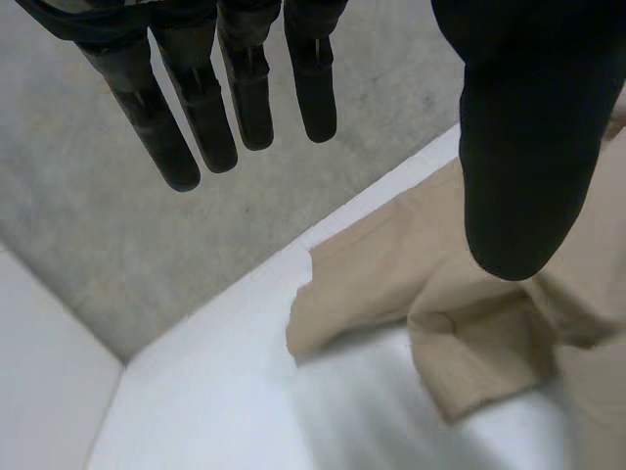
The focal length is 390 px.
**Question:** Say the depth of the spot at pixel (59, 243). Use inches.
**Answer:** 25.7 inches

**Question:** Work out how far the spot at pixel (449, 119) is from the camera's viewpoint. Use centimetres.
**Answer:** 78.9 centimetres

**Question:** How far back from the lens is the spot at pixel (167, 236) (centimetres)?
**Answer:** 69.7 centimetres

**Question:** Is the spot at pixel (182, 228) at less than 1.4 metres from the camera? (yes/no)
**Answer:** yes

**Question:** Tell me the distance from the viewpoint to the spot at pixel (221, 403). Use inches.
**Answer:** 16.4 inches

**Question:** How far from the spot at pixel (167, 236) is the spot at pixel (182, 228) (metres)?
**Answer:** 0.030 metres

